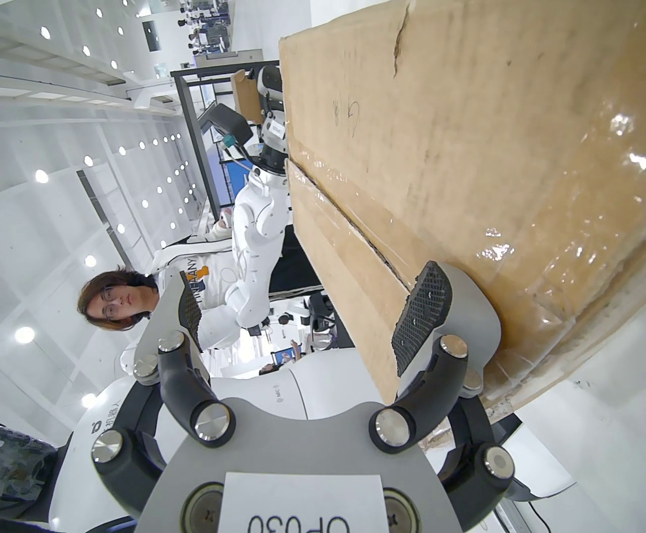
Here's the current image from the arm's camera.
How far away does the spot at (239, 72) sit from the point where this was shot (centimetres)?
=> 115.3 centimetres
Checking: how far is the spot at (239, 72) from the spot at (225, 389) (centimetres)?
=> 136.8 centimetres
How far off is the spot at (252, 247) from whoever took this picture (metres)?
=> 0.482 metres
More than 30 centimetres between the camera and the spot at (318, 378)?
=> Yes
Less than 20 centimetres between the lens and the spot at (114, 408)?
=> No
